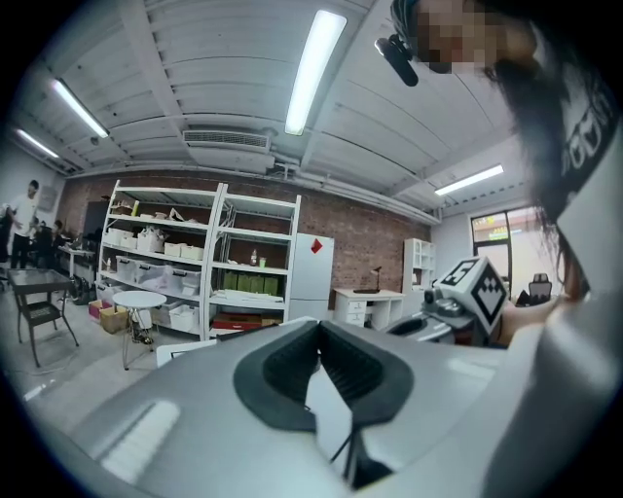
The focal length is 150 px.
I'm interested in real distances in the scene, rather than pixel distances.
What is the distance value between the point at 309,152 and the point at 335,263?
75.67 inches

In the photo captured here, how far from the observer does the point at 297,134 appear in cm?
138.5

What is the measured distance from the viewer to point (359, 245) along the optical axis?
2.90m

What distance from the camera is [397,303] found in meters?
2.44

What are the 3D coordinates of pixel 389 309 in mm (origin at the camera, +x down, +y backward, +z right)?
(1094, -2343, 1323)

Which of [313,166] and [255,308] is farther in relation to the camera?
[313,166]

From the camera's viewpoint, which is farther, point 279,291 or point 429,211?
point 429,211

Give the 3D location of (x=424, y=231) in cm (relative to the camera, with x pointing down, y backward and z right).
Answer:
(-50.2, -360.5, 311.1)

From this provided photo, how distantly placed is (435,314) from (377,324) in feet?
9.58

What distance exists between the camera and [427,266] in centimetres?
316.8

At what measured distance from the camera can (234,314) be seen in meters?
1.89

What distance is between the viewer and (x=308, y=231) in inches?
102.26

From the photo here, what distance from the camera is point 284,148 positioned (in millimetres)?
2095

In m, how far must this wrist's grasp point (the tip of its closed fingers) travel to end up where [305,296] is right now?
1.84

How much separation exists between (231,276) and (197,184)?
5.966 feet

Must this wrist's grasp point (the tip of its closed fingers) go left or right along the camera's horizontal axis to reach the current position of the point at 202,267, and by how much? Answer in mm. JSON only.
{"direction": "left", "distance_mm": 1310}

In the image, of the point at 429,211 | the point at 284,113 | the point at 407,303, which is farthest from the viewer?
the point at 429,211

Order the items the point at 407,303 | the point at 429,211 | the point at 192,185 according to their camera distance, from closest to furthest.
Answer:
1. the point at 192,185
2. the point at 407,303
3. the point at 429,211

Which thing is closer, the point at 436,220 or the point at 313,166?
the point at 313,166

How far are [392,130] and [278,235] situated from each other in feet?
6.73

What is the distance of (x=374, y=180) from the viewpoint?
2.72 meters

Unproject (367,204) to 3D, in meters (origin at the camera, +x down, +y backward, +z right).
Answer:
(-0.958, -3.025, 1.129)

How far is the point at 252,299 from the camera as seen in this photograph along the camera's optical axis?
1661 mm

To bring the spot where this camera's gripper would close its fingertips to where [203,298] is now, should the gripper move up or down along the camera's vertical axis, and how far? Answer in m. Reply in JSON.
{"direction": "down", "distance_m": 0.526}

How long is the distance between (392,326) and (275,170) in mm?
2780

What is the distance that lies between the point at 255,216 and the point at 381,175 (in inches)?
95.76

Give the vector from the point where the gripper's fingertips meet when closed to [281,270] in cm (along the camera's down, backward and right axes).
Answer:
(22.1, -164.7, -42.1)
